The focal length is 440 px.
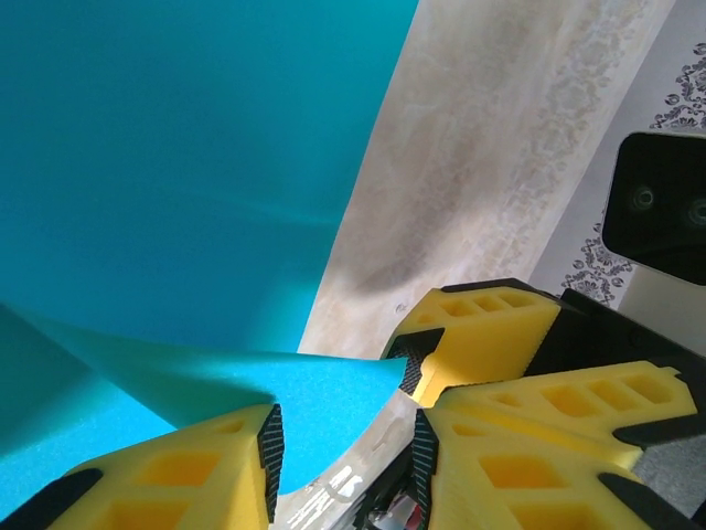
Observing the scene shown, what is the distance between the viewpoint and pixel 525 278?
0.549 m

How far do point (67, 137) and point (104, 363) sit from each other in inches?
1.55

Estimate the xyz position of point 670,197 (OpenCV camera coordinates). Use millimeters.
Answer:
(101, -22, 134)

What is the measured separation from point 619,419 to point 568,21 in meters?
0.204

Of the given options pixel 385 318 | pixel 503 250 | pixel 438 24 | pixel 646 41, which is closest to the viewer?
pixel 438 24

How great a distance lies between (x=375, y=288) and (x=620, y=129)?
21.46 inches

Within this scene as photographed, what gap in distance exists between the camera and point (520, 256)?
0.437m

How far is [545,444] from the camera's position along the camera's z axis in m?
0.072

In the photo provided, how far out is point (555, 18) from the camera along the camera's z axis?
0.198m

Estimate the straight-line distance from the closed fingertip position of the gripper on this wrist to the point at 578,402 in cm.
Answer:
5.3

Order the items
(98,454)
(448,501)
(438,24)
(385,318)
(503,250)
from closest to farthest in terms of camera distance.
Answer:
1. (448,501)
2. (98,454)
3. (438,24)
4. (385,318)
5. (503,250)

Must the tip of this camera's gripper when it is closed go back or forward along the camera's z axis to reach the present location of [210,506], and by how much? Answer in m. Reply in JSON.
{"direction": "back", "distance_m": 0.037}

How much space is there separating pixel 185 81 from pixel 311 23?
3.1cm

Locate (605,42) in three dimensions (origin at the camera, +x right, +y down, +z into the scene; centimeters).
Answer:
(17.9, -15.6, 29.5)

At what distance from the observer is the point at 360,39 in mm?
101

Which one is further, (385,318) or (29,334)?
(385,318)

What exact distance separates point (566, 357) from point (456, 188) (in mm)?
87

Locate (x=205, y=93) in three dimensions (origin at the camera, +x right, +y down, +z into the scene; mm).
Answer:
(-25, -31, 76)

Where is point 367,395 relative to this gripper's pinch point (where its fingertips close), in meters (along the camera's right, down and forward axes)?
(0.005, 0.001, 0.028)

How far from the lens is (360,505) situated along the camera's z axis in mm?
389

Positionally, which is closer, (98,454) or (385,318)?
(98,454)

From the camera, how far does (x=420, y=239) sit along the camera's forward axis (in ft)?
0.637

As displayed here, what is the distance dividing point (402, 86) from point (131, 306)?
0.303ft

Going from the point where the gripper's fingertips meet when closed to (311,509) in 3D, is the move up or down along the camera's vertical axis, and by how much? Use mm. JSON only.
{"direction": "down", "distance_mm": 115}

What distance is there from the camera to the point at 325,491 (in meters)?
0.273

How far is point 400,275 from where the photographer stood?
19.7 centimetres

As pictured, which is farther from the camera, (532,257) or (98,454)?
(532,257)
